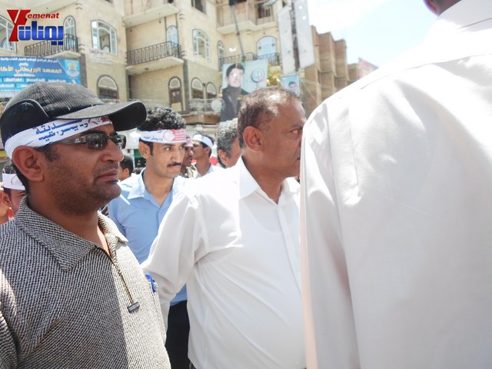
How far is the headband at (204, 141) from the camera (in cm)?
315.0
